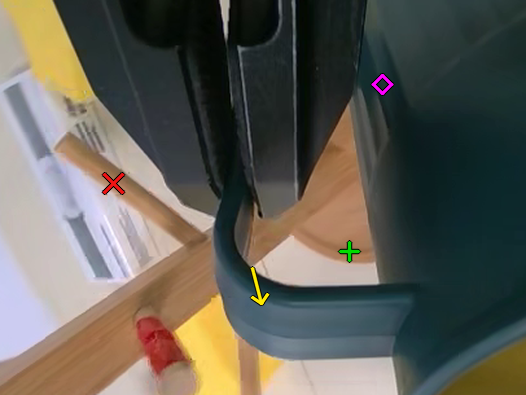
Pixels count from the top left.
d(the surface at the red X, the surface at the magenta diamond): 13.6 centimeters
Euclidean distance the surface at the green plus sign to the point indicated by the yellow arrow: 24.8 centimeters
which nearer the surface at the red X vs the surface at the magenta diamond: the surface at the magenta diamond
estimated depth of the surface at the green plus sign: 31.2 centimeters
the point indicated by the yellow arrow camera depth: 7.1 centimeters
